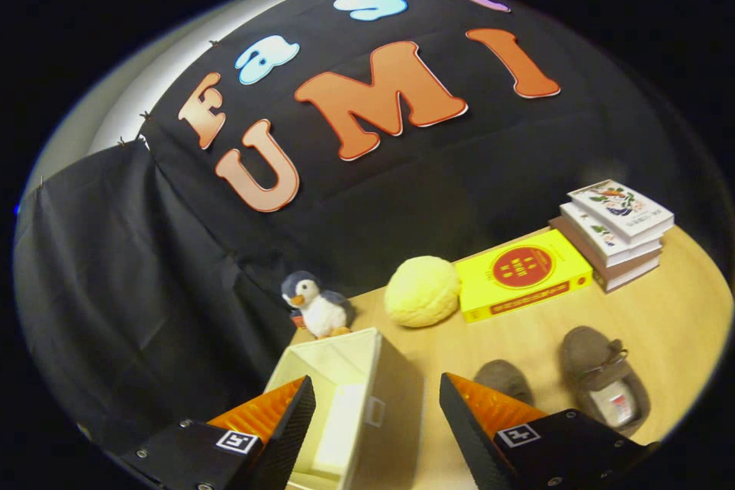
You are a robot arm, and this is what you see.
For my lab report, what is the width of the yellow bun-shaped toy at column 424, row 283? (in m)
The yellow bun-shaped toy at column 424, row 283: about 0.147 metres.

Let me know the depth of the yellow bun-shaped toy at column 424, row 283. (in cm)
Maybe 46.3 centimetres.

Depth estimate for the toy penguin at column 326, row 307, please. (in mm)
I'd say 613 millimetres.

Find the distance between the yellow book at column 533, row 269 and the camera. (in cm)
It's 42.9 centimetres away.

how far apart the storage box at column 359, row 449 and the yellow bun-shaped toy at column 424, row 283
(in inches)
It comes to 13.6 inches.

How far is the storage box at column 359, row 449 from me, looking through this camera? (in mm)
Maybe 187 millimetres.

